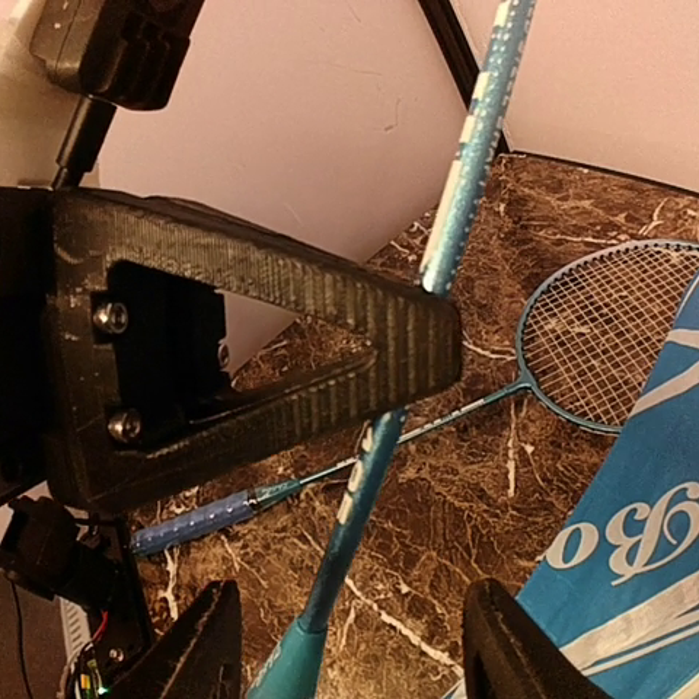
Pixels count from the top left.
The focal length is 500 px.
- With y measured upward from the image's bottom edge, is the y of the blue handle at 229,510 less than the y of the thin blue-handled racket at 594,321?
- yes
- Suppose a leash fixed at the camera lets a toy go as far as the thin blue-handled racket at 594,321 at most. Could the toy get to the thin blue racket at 287,676?
- yes
- Split the photo with one vertical cut so the thin blue racket at 287,676 and the thin blue-handled racket at 594,321 land in different parts: is the thin blue-handled racket at 594,321 in the left or right part?
- right
- Packing a shelf left to right in the order shown in the photo, does the thin blue-handled racket at 594,321 go in after or before the thin blue racket at 287,676?
- after
- If the robot's rightward approach in the camera view was meant to end in line with the blue handle, which error did it make, stopped short or overshot?
- overshot
- Suppose the picture is shown in a mirror. Does the blue handle then appear on the left?
- no
